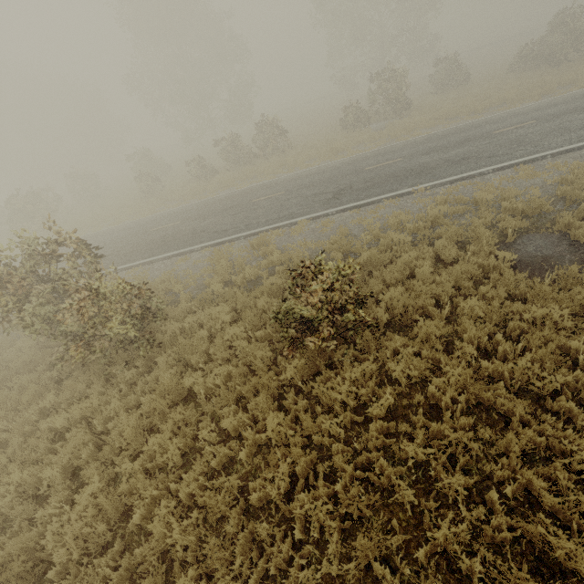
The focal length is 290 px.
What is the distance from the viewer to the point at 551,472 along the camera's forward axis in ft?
11.8

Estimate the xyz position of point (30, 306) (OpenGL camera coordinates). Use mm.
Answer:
(-6470, -350, -7227)

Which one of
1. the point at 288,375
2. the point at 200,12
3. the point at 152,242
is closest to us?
the point at 288,375

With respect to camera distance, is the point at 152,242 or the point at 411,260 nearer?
the point at 411,260

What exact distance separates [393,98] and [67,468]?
27.7 m

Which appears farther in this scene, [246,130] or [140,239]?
[246,130]

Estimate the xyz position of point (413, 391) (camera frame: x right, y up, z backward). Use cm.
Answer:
(216, -176, -519)

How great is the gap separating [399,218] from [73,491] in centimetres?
1036

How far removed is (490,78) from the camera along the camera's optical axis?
77.9 feet

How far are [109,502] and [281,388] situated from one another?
3325 mm

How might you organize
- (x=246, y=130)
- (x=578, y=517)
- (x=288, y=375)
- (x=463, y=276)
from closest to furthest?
(x=578, y=517)
(x=288, y=375)
(x=463, y=276)
(x=246, y=130)

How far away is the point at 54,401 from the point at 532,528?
9.27 metres

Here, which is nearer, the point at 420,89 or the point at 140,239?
the point at 140,239

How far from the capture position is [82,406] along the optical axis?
6.32 metres

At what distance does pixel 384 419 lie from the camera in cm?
493

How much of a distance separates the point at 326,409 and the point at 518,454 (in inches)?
109

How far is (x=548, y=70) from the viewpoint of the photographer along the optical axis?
66.0 feet

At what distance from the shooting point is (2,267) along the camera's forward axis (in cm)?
714

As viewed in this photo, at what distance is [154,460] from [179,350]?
111 inches

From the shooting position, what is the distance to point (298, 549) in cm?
388

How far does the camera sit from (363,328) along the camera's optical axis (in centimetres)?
605

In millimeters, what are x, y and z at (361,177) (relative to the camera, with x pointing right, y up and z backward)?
(3214, 5273, -13445)

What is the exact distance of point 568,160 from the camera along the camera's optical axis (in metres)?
9.95
